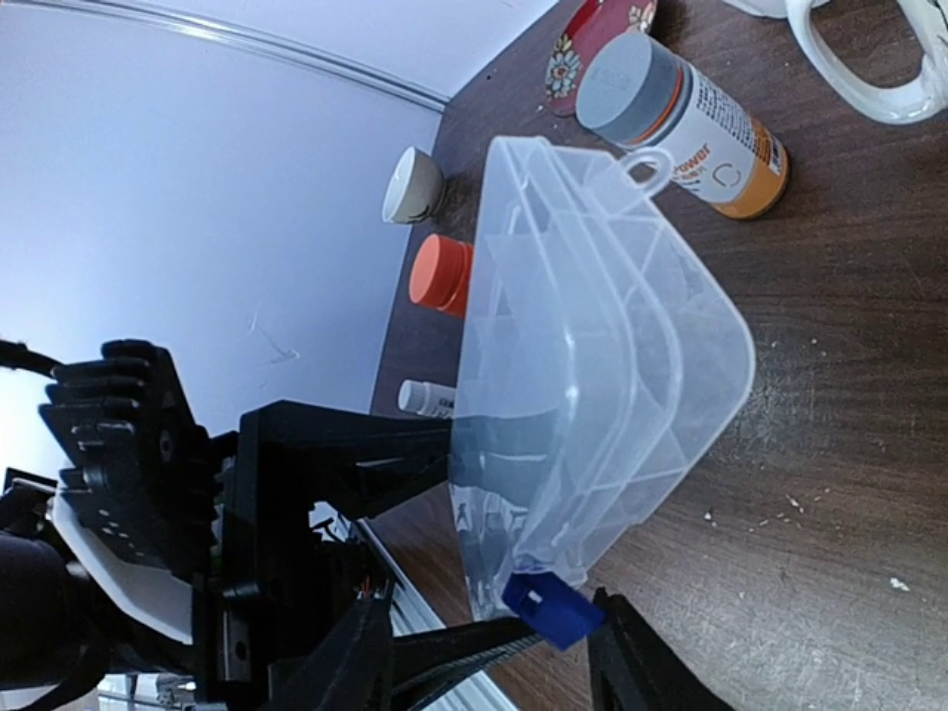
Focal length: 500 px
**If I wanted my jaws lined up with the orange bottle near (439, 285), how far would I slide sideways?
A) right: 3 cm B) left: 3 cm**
B

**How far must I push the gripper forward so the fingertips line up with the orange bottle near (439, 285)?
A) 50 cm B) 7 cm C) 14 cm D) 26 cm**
D

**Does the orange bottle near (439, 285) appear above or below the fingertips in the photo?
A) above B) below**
A

